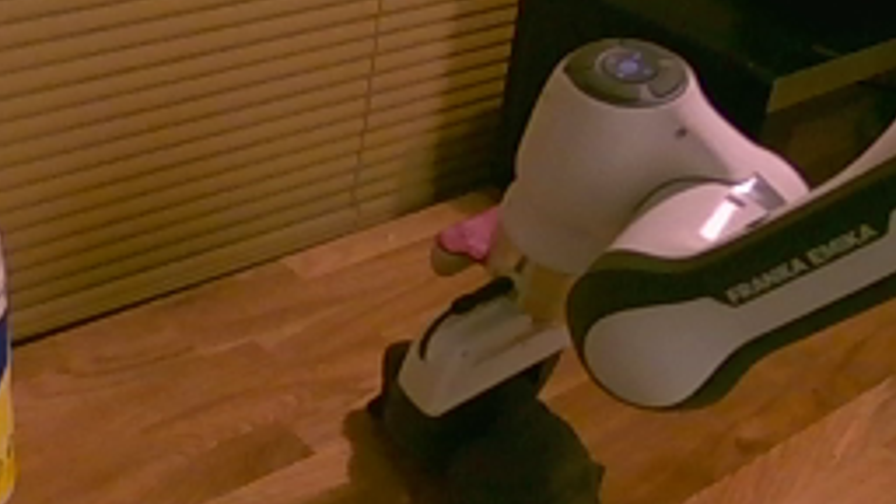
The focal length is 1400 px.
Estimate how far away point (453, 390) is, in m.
0.911
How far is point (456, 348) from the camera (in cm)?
87.2
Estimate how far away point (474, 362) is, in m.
0.906
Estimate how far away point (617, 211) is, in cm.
80.8
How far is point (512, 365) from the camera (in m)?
0.942
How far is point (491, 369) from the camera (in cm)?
92.5
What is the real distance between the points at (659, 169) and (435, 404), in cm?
21.8
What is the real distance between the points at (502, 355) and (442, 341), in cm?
6.2
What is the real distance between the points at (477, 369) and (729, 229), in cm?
21.2
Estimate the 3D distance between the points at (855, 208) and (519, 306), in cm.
26.9
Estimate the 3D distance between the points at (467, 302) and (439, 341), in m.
0.030
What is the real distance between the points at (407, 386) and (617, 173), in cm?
20.8
